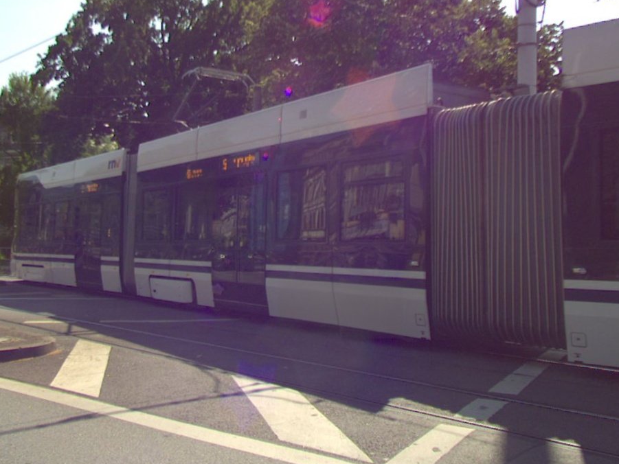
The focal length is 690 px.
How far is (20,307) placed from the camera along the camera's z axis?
52.5 ft

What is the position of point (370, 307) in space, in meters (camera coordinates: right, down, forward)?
(0.81, 1.00, 9.53)

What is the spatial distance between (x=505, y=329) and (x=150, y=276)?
8.68 meters

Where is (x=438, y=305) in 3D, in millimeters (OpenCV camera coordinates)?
(1545, 872, 8591)

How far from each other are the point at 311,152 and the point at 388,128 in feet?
4.95

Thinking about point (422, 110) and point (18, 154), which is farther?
point (18, 154)

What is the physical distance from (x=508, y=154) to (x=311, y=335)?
4263mm

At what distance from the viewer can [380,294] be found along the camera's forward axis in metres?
9.37

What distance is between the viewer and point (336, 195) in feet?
43.8

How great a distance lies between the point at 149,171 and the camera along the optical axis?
48.7 feet

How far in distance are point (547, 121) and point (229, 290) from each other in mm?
6416

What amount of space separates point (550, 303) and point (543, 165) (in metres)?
1.44

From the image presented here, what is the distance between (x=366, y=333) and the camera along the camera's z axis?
31.4 ft

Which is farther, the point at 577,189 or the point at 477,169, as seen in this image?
the point at 477,169

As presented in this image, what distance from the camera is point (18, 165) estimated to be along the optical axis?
68559mm

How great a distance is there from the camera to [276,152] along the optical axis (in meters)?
11.2

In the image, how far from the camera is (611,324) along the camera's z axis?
7266 millimetres

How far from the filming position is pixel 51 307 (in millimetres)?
16180

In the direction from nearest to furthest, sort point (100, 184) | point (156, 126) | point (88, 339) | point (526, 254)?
point (526, 254)
point (88, 339)
point (100, 184)
point (156, 126)

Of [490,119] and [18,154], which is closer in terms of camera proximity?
[490,119]

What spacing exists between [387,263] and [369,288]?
0.49m

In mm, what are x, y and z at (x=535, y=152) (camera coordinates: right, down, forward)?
(2443, -850, 7829)

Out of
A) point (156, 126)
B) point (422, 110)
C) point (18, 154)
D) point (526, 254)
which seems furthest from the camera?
point (18, 154)
